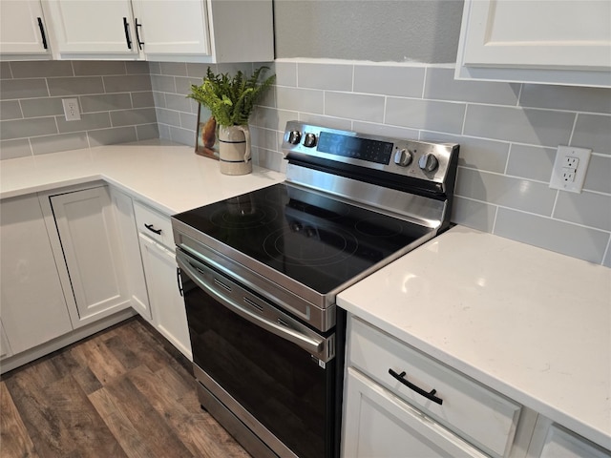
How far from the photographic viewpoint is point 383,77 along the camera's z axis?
1.35 metres

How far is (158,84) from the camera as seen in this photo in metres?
2.43

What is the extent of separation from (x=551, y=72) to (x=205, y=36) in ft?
3.67

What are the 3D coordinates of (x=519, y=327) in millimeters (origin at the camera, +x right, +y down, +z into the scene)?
(433, 200, 837)

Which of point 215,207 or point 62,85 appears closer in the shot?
point 215,207

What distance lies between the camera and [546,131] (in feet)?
3.53

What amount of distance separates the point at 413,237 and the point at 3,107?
2039 millimetres

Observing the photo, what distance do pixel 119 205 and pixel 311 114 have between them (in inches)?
38.8

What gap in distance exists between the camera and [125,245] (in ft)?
6.56

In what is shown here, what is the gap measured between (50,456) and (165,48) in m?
1.62

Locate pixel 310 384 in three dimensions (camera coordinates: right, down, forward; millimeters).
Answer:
(14, 404, 1079)

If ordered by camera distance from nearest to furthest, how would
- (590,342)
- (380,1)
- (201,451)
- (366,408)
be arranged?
(590,342) < (366,408) < (380,1) < (201,451)

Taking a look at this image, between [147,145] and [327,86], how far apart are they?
133cm

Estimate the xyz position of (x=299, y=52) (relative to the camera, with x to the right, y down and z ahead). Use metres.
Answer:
(-0.02, -0.68, 1.59)

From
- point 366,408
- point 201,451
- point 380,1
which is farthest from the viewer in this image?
point 201,451

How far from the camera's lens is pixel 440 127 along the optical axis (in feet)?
4.15

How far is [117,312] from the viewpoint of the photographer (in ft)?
7.30

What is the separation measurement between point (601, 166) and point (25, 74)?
2411mm

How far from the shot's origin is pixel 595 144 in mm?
1013

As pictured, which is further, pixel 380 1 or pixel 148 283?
pixel 148 283

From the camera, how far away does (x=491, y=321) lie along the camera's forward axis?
33.8 inches

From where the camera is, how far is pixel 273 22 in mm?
1622

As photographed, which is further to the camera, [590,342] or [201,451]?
[201,451]
